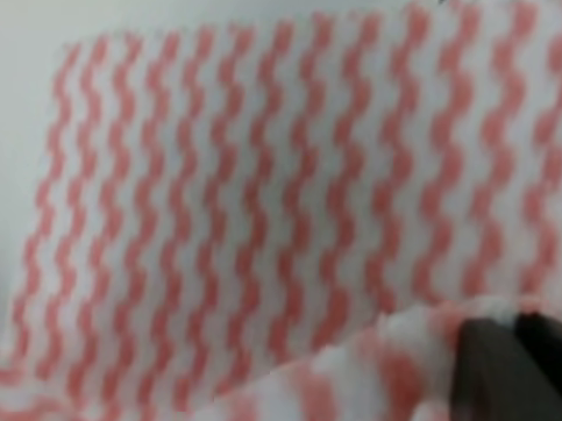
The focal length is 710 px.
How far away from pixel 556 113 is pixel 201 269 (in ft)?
0.35

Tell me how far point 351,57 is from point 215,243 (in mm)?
69

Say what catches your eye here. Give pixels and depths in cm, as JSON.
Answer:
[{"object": "flat towel", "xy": [286, 195], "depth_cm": 21.0}]

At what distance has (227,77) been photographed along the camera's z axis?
226mm

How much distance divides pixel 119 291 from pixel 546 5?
0.15m

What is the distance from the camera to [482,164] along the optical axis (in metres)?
0.20

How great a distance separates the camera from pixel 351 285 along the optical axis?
197 millimetres

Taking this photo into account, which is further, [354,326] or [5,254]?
[5,254]

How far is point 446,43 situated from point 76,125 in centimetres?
12.3

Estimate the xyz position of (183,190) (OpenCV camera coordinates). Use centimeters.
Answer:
(-3.1, -0.6, 22.1)

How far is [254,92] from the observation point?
0.22 meters

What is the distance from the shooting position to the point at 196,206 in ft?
0.72

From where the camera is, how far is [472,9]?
0.686ft

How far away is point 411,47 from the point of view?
0.21 meters

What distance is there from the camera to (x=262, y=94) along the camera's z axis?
0.22 meters

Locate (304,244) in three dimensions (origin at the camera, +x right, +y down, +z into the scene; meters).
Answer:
(0.007, 0.010, 0.204)
